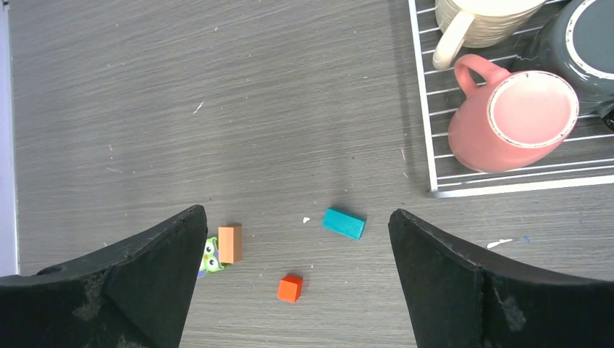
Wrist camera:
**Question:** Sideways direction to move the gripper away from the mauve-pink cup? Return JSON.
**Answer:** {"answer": "left"}

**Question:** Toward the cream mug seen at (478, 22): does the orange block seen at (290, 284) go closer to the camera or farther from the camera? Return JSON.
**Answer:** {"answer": "closer"}

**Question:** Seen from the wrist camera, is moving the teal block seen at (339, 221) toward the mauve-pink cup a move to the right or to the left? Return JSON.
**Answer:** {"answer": "right"}

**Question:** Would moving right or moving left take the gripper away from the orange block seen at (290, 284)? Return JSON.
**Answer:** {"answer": "right"}

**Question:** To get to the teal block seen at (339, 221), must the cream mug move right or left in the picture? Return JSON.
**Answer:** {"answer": "left"}

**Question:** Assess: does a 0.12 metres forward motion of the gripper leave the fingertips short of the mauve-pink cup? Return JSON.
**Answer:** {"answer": false}

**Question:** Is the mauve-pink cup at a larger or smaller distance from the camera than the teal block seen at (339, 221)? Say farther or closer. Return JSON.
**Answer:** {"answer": "closer"}

